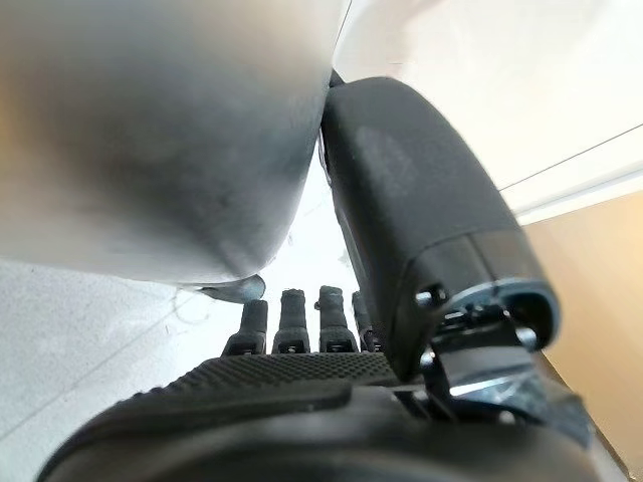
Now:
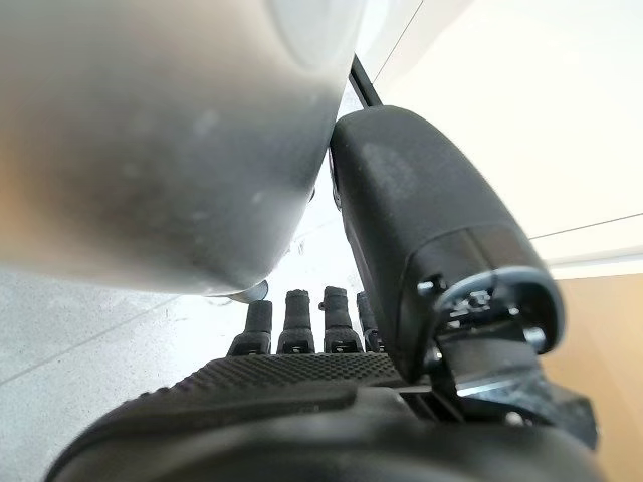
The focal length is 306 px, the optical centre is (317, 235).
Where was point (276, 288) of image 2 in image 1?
[273, 283]
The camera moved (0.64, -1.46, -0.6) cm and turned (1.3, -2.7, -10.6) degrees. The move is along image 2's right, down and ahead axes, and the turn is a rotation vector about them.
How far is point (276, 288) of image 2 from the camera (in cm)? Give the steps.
Match in image 1: (273, 283)
Lens distortion: small
With the camera's turn undone = (273, 283) rotated by (-1.3, 2.7, 10.6) degrees = (279, 282)
Disparity in y = 282 - 288 = -6 px, too small to triangulate
Depth ≈ 70.0 cm
